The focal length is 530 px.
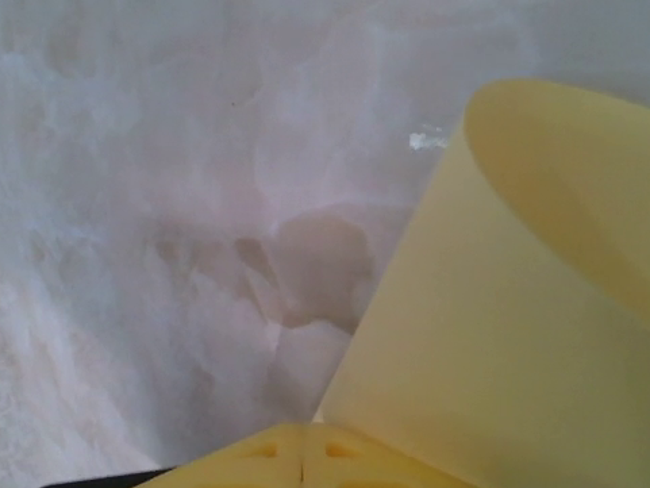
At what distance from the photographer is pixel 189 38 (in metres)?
0.122

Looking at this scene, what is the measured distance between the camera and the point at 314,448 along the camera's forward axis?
79 mm

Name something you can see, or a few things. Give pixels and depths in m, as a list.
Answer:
- paper (545, 325): 0.063 m

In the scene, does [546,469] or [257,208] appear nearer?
[546,469]

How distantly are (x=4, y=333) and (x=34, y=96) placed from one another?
141 millimetres

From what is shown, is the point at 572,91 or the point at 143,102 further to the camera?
the point at 143,102

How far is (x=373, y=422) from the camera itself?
8.1 cm

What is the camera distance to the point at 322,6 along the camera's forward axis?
9.7 cm

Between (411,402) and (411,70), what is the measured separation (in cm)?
5.3

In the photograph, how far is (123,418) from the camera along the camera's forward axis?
0.190 meters

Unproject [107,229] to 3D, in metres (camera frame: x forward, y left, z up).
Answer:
(0.167, 0.070, 0.005)

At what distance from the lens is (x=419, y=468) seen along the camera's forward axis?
73 millimetres

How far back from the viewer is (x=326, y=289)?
0.365 feet

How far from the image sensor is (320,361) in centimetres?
11.7

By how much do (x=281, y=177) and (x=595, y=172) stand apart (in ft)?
0.209

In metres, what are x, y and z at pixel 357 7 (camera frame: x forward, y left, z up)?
(0.092, -0.006, 0.041)

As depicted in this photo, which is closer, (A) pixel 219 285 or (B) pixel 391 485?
(B) pixel 391 485

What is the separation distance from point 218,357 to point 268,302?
2.9cm
